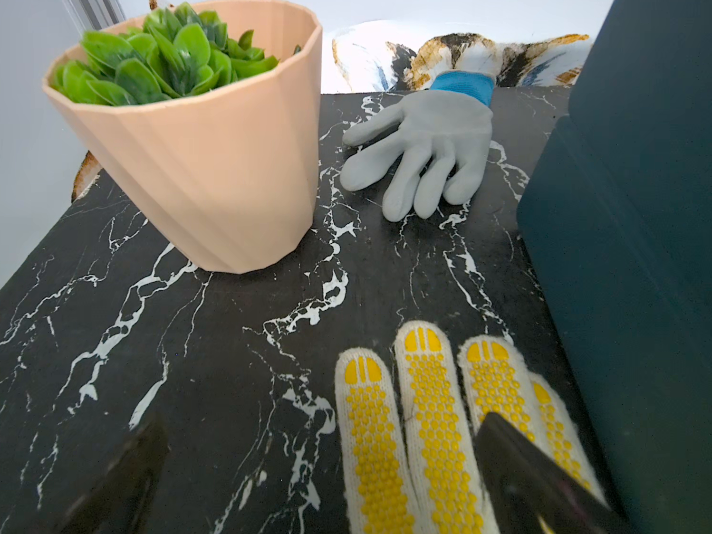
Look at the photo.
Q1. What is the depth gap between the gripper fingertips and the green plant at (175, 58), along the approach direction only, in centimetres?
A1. around 10.1cm

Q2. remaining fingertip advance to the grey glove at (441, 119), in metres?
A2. around 0.234m

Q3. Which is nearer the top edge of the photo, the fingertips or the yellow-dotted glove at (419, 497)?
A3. the fingertips

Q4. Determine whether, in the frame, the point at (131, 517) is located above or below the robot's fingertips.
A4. below

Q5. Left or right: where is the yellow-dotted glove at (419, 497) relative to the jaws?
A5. right

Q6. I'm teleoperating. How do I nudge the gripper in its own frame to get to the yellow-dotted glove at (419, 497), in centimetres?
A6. right: 3.9cm / down: 5.6cm / forward: 1.2cm

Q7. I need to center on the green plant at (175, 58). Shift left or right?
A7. left

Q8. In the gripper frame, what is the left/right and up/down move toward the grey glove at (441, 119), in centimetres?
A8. right: 10.2cm / up: 5.8cm

